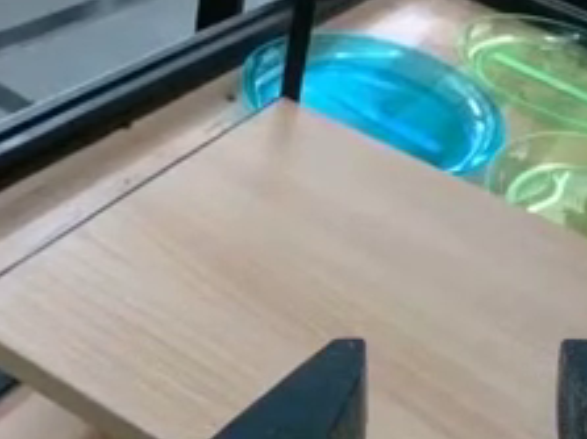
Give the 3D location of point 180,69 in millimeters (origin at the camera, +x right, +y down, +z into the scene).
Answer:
(-61, -84, 488)

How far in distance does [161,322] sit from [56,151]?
0.167 m

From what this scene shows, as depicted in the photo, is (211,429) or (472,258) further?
(472,258)

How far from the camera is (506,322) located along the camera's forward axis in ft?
1.029

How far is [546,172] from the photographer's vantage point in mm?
493

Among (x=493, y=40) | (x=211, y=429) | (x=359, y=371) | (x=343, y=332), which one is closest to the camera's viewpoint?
(x=359, y=371)

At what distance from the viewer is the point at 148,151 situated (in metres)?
0.446

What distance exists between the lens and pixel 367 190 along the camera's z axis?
0.368m

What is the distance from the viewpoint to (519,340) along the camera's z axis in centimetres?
30.7

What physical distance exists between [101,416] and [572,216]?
0.295 meters

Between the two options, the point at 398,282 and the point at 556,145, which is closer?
the point at 398,282

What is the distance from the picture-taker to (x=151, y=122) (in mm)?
466

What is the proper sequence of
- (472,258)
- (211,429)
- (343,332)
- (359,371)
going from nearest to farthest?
(359,371) → (211,429) → (343,332) → (472,258)

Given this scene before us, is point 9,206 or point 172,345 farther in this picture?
point 9,206

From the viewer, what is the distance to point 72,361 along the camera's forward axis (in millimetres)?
271

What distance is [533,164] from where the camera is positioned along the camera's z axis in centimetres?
49.6

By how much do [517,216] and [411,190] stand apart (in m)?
0.048

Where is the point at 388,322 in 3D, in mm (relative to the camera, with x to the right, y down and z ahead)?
(35, 37, 304)

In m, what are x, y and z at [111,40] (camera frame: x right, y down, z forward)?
(-0.459, -0.461, 2.277)

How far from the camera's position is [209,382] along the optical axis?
27.1 cm

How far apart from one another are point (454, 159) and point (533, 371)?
210 mm

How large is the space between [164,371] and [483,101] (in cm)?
32.6

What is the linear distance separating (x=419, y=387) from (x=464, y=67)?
1.157 ft
